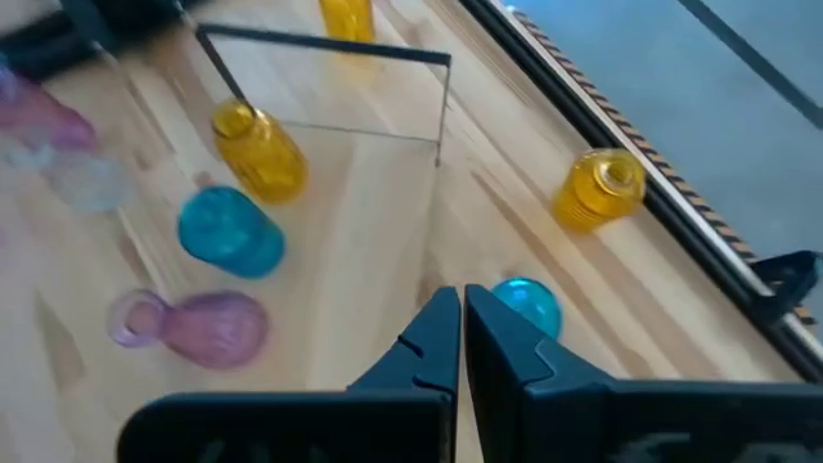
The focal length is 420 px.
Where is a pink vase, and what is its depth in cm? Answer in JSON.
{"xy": [212, 328], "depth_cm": 32.2}
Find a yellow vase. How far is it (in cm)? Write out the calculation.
Pixel: (259, 149)
Edges: (231, 168), (284, 132)
Apparent size = sqrt((284 - 231)^2 + (168 - 132)^2) = 64 px
Actual size: about 5.5 cm
Depth = focal length * actual size / apparent size = 420 * 5.5 / 64 = 36.1 cm
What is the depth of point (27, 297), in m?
0.440
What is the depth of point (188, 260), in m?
0.454
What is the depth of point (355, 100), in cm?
51.2
